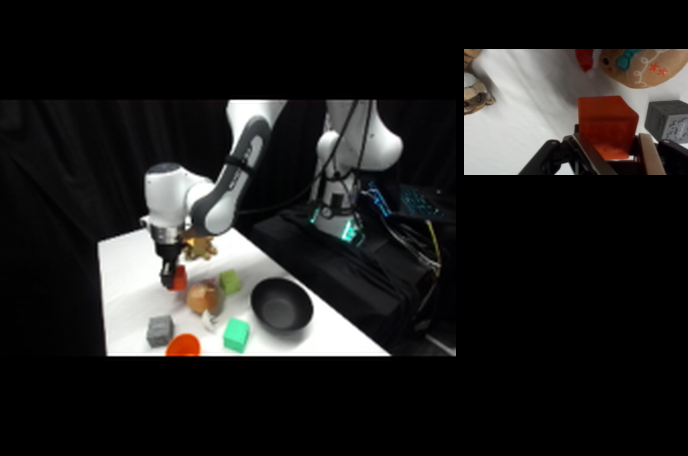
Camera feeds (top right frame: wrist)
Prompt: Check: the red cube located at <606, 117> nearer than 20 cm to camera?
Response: Yes

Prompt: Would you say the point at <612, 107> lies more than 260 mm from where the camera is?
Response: No

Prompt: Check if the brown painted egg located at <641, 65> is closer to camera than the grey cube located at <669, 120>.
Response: Yes

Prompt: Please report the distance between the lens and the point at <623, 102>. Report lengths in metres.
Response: 0.137 m

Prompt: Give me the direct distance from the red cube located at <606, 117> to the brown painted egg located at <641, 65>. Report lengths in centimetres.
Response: 6.2 cm

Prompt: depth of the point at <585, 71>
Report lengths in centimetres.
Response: 18.0 cm

